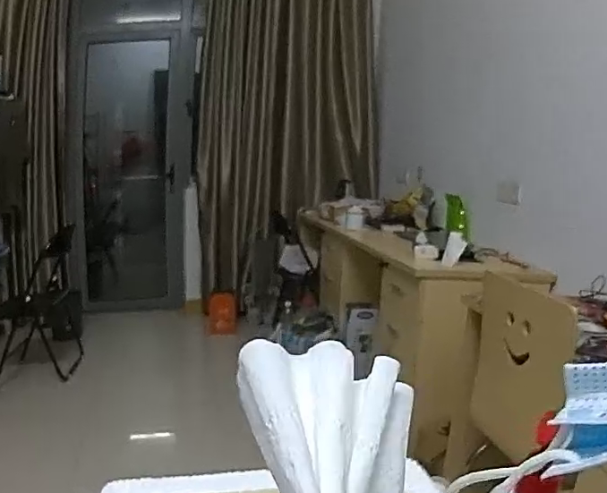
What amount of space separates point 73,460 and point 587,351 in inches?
70.08

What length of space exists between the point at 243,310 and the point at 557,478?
3.403 m

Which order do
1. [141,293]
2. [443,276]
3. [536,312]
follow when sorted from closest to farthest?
[536,312], [443,276], [141,293]

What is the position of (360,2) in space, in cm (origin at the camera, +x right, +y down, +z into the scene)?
(36.9, -178.4, 367.2)

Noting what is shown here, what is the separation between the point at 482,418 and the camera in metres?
1.316

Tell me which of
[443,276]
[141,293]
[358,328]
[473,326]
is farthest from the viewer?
[141,293]

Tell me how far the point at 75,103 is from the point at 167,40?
74.8 cm

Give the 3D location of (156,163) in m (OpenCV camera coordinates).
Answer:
(-1.005, -0.616, 3.739)

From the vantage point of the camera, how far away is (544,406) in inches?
41.76

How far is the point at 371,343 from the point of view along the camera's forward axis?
257.6 cm

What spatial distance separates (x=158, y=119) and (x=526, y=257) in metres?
2.630

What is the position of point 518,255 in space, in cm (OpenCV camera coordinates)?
(87.9, 0.3, 217.1)

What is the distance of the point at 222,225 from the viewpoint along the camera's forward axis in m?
3.668

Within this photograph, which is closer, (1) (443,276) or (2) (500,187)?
(1) (443,276)

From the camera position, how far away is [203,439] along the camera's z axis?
205.8 centimetres

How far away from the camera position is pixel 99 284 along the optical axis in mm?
3773

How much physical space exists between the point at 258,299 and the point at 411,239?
4.136 ft

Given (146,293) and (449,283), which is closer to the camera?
(449,283)

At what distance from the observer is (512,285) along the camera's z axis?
3.919 ft

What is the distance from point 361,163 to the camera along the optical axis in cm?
379.7

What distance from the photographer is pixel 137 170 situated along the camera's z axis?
3.721 metres

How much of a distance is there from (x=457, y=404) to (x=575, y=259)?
2.449 ft

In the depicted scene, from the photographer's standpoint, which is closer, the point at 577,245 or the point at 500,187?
the point at 577,245
